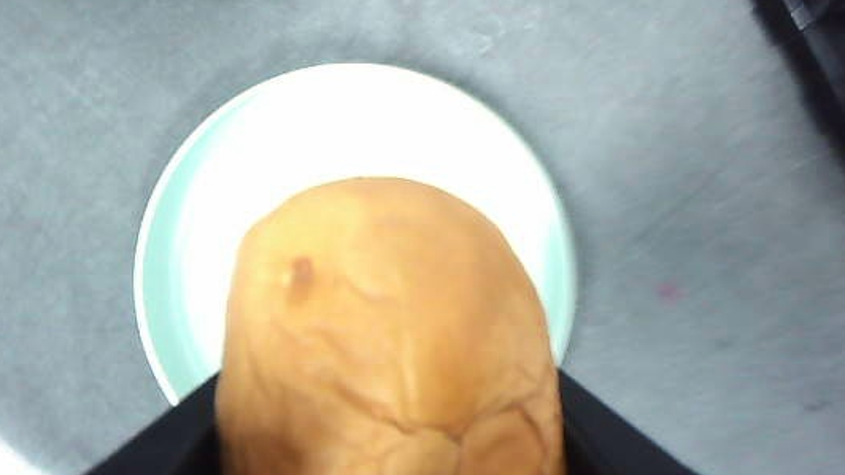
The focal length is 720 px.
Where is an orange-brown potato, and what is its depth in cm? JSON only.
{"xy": [388, 385], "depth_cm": 8.5}
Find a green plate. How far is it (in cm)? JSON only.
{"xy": [205, 202], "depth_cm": 34.1}
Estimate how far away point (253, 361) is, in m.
0.093
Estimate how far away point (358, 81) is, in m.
0.348
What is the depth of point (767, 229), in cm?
37.0
